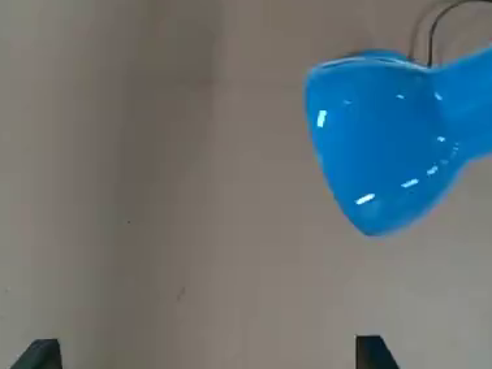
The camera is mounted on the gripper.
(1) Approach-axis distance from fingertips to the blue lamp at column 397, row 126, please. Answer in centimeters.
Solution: Approximately 11.0 cm
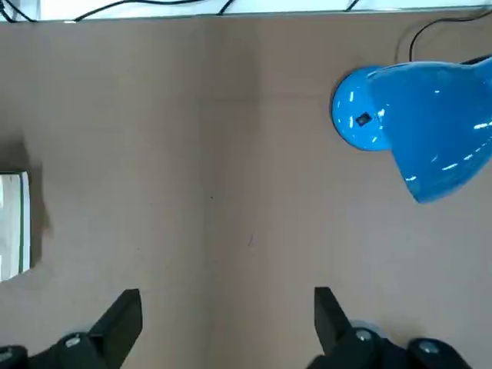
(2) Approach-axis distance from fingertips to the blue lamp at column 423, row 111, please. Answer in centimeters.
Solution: Approximately 4.3 cm
